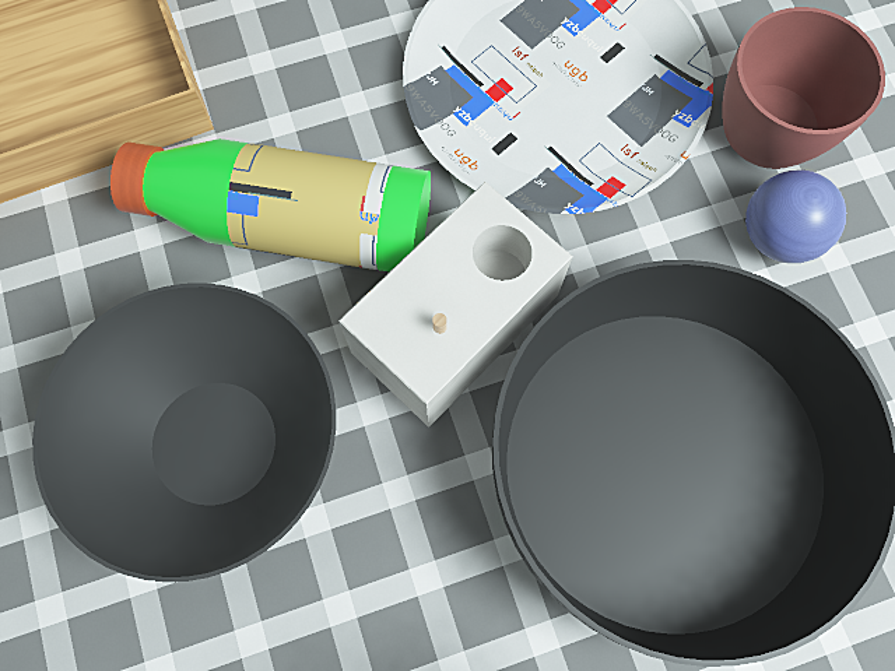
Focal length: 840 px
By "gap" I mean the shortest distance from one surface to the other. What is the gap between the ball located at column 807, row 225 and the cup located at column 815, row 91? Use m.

Around 0.007 metres.

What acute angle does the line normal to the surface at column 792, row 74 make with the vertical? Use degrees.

Around 72 degrees.

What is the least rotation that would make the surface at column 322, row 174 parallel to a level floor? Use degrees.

Around 14 degrees.

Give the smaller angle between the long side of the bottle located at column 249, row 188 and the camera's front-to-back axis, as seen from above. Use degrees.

Around 81 degrees.

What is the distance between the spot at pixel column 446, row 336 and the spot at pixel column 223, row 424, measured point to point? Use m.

Around 0.106 metres.

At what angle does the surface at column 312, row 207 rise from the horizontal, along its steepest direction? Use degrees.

Around 25 degrees.

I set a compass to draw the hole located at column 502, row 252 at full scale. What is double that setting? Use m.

Around 0.023 metres.

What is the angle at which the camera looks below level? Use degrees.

Around 73 degrees.

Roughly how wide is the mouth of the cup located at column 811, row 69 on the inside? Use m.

Around 0.058 metres.

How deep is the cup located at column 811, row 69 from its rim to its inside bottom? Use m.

Around 0.043 metres.

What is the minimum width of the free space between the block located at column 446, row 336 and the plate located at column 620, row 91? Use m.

Around 0.010 metres.

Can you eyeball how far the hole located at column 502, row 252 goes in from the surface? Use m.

Around 0.026 metres.

